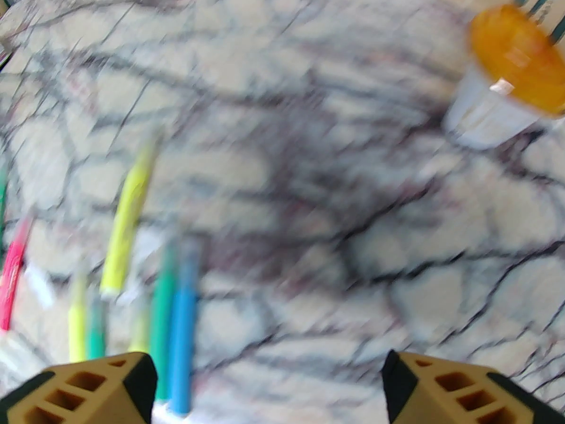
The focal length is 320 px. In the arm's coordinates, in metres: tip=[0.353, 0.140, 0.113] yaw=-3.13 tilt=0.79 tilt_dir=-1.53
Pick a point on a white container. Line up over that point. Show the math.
White container: pixel (482, 119)
Going straight down, the gripper lands at: (281, 318)
Offset right in the image ≈ 0.151 m
Offset up in the image ≈ 0.127 m
Image right, in the arm's axes = (cos(yaw), sin(yaw)) = (cos(-3.13), sin(-3.13)) = (-1.000, -0.012)
Image up, in the arm's axes = (-sin(yaw), cos(yaw)) = (0.012, -1.000)
Move = offset right × image right + offset up × image up = 0.151 × (-1.000, -0.012) + 0.127 × (0.012, -1.000) = (-0.149, -0.129) m
Goal = tip + move = (0.353, 0.140) + (-0.149, -0.129) = (0.204, 0.011) m
Length of the move = √((-0.149)² + (-0.129)²) = 0.197 m
Lined up before the move (within 0.02 m)? 0.197 ≥ 0.02, so no
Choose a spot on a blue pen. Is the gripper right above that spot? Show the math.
Blue pen: pixel (183, 304)
Going straight down, the gripper lands at: (281, 318)
Offset right in the image ≈ -0.067 m
Offset up in the image ≈ 0.009 m
Image right, in the arm's axes = (cos(yaw), sin(yaw)) = (cos(-3.13), sin(-3.13)) = (-1.000, -0.012)
Image up, in the arm's axes = (-sin(yaw), cos(yaw)) = (0.012, -1.000)
Move = offset right × image right + offset up × image up = -0.067 × (-1.000, -0.012) + 0.009 × (0.012, -1.000) = (0.067, -0.008) m
Goal = tip + move = (0.353, 0.140) + (0.067, -0.008) = (0.420, 0.132) m
Length of the move = √(0.067² + (-0.008)²) = 0.067 m
Lined up (within 0.02 m)? 0.067 ≥ 0.02, so no
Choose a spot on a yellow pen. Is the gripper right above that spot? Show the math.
Yellow pen: pixel (133, 195)
Going straight down, the gripper lands at: (281, 318)
Offset right in the image ≈ -0.109 m
Offset up in the image ≈ 0.085 m
Image right, in the arm's axes = (cos(yaw), sin(yaw)) = (cos(-3.13), sin(-3.13)) = (-1.000, -0.012)
Image up, in the arm's axes = (-sin(yaw), cos(yaw)) = (0.012, -1.000)
Move = offset right × image right + offset up × image up = -0.109 × (-1.000, -0.012) + 0.085 × (0.012, -1.000) = (0.110, -0.084) m
Goal = tip + move = (0.353, 0.140) + (0.110, -0.084) = (0.463, 0.056) m
Length of the move = √(0.110² + (-0.084)²) = 0.138 m
Lined up (within 0.02 m)? 0.138 ≥ 0.02, so no
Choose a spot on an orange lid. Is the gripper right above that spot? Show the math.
Orange lid: pixel (509, 45)
Going straight down, the gripper lands at: (281, 318)
Offset right in the image ≈ 0.148 m
Offset up in the image ≈ 0.148 m
Image right, in the arm's axes = (cos(yaw), sin(yaw)) = (cos(-3.13), sin(-3.13)) = (-1.000, -0.012)
Image up, in the arm's axes = (-sin(yaw), cos(yaw)) = (0.012, -1.000)
Move = offset right × image right + offset up × image up = 0.148 × (-1.000, -0.012) + 0.148 × (0.012, -1.000) = (-0.146, -0.150) m
Goal = tip + move = (0.353, 0.140) + (-0.146, -0.150) = (0.207, -0.010) m
Length of the move = √((-0.146)² + (-0.150)²) = 0.209 m
Lined up (within 0.02 m)? 0.209 ≥ 0.02, so no
